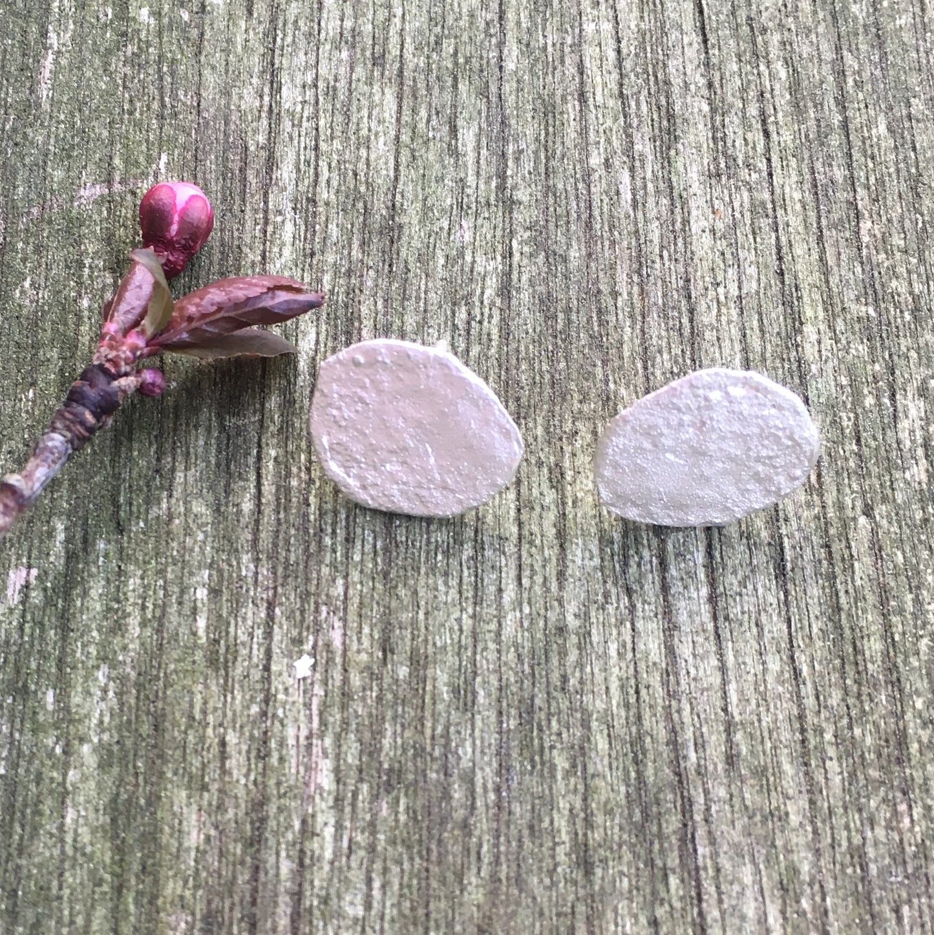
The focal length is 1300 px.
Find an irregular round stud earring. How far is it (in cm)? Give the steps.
Position in the image: (706, 450)
Opposite edges: (598, 476), (814, 425)
Apparent span = √((814 - 598)² + (476 - 425)²) = 222 px
Real span ≈ 1.9 cm
Distance = focal length · real span / apparent span = 1300 · 1.9 / 222 = 11.1 cm
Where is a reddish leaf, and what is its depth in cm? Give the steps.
Position in the image: (233, 310)
Opposite edges: (148, 343), (318, 293)
Apparent span = √((318 - 148)² + (343 - 293)²) = 177 px
Real span ≈ 1.5 cm
Distance = focal length · real span / apparent span = 1300 · 1.5 / 177 = 11.0 cm
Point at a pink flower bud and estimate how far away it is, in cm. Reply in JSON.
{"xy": [175, 222], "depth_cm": 11.3}
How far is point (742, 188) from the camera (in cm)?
12.2
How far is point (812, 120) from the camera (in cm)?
12.3
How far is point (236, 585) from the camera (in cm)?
11.0
